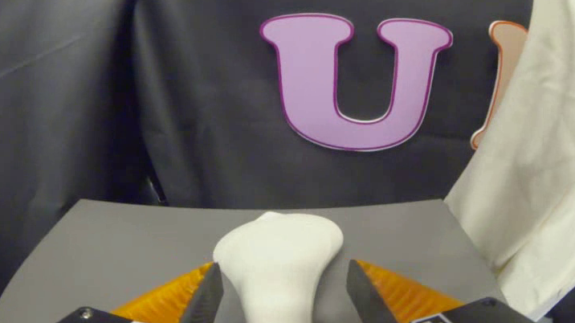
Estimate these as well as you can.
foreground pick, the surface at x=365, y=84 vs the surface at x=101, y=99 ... The surface at x=101, y=99
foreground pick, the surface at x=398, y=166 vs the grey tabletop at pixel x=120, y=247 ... The grey tabletop at pixel x=120, y=247
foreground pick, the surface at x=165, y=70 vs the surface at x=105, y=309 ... The surface at x=105, y=309
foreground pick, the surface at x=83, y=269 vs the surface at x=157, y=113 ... The surface at x=83, y=269
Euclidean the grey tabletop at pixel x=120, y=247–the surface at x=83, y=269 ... 6.2 centimeters
